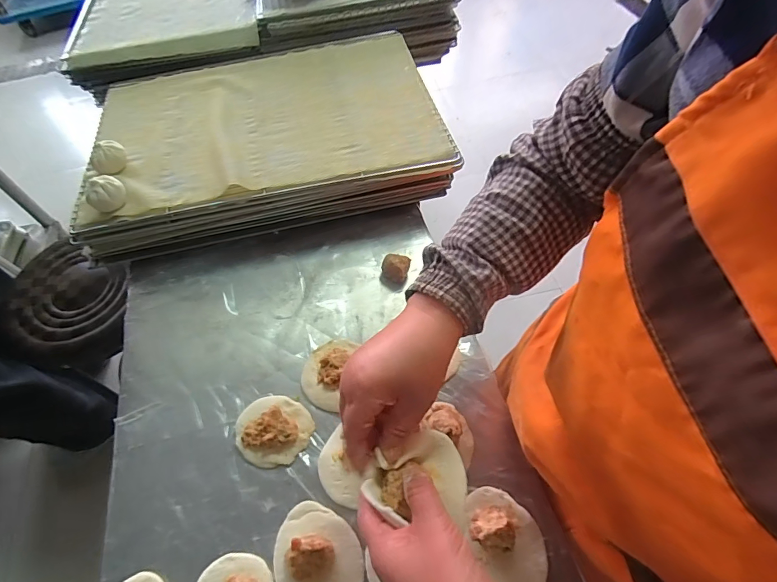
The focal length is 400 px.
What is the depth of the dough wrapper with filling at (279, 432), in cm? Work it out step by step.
Endpoints: (234, 432), (314, 432)
Physical size ≈ 9.6 cm
Apparent size = 314 - 234 = 80 px
Depth = focal length · physical size / apparent size = 400 · 9.6 / 80 = 48.0 cm
